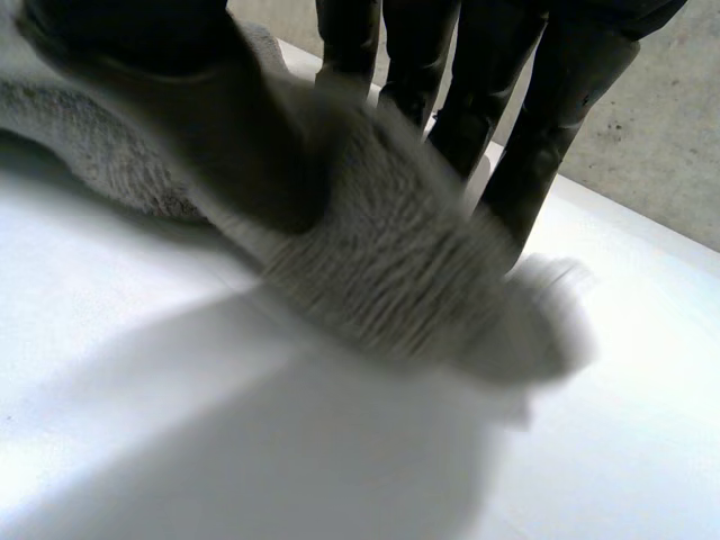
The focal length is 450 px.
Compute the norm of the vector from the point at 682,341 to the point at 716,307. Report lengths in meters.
Roughly 0.10 m.
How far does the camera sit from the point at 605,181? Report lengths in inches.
Maybe 21 in.
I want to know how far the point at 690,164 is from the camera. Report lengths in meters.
I'd estimate 0.49 m.
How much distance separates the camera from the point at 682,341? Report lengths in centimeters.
30 cm.
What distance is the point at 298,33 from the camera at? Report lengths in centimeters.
75 cm from the camera.
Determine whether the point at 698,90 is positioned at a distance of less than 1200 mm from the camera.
yes
